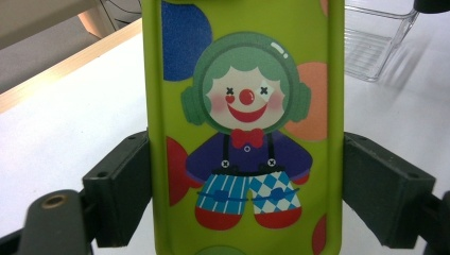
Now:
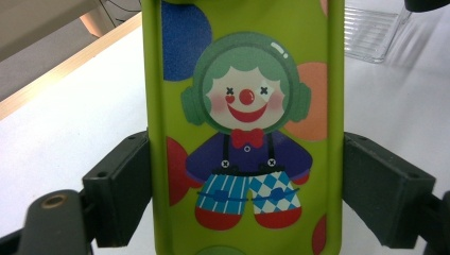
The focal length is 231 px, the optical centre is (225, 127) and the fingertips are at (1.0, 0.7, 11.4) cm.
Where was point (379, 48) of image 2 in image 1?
[373, 68]
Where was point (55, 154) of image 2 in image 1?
[57, 151]
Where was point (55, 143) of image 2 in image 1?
[57, 140]
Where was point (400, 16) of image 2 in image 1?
[394, 40]
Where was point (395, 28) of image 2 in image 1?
[388, 50]
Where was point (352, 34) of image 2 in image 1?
[349, 53]
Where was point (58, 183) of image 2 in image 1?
[60, 179]
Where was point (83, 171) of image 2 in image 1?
[85, 169]
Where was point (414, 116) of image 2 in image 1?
[403, 132]
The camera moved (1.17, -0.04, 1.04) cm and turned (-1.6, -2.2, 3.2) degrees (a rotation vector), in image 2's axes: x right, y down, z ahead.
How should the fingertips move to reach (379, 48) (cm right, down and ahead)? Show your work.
In image 1: (373, 68)
Lens distortion: small
Without the rotation = (373, 68) rotated by (1.6, 2.2, -3.2) degrees = (383, 51)
Shift in x = 383 − 379 = 4 px, too small to triangulate
Depth by eye ≈ 25.3 cm
Right of the camera ≈ 17.1 cm
Down from the camera ≈ -8.8 cm
From the fingertips = (right, down, depth) − fingertips = (17.1, -8.8, 25.3) − (1.0, 0.7, 11.4) = (16.1, -9.5, 13.9) cm
Would closing now pinch that exact spot? no
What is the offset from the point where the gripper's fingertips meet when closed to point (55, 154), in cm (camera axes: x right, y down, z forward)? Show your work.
In image 1: (57, 151)
Lens distortion: small
Without the rotation = (57, 151) rotated by (1.6, 2.2, -3.2) degrees = (72, 153)
Shift in x = 72 − 55 = 17 px
Pixels from centre = 72 − 225 = -153 px
Depth = (focal length × move right − pixels from centre × move ahead) ÷ shift = (231 × 1.17 − (-153) × 1.04) ÷ 17 = (270.27 − (-159.12)) ÷ 17 = 429.39 ÷ 17 = 25.3 cm
Right of the camera ≈ -18.8 cm
Down from the camera ≈ 3.0 cm
From the fingertips = (right, down, depth) − fingertips = (-18.8, 3.0, 25.3) − (1.0, 0.7, 11.4) = (-19.8, 2.3, 13.9) cm
Would closing now pinch that exact spot? no
